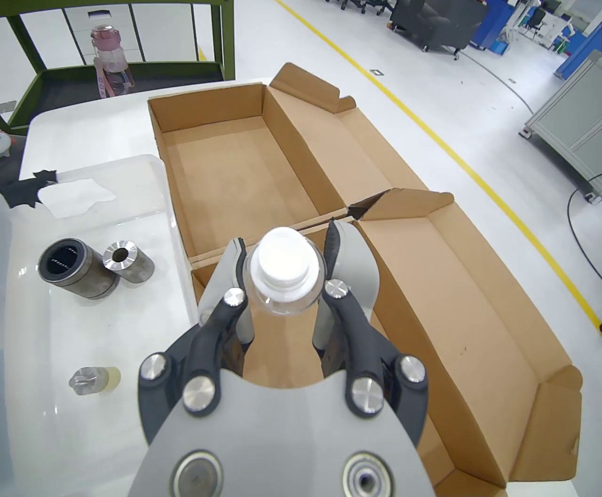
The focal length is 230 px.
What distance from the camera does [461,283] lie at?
1.111 feet

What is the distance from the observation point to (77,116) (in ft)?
1.389

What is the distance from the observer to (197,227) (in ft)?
1.112

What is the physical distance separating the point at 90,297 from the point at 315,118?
1.538 ft

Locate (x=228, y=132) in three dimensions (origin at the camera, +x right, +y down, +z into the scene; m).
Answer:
(-0.129, -0.213, 0.444)

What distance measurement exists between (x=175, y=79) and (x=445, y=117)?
6.855 ft

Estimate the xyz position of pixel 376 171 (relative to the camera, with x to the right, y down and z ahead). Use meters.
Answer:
(0.172, -0.141, 0.464)

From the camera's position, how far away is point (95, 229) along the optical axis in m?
0.318

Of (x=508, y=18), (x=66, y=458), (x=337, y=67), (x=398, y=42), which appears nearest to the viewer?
(x=66, y=458)

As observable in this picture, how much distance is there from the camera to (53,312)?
262mm

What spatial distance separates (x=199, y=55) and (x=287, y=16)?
4.911 ft

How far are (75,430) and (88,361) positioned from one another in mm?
71

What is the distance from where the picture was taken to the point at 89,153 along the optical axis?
15.17 inches

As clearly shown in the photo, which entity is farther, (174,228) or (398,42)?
(398,42)

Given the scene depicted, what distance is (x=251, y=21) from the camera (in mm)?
2240

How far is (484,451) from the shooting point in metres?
0.197

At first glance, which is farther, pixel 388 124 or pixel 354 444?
pixel 388 124

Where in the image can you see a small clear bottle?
(284,269)
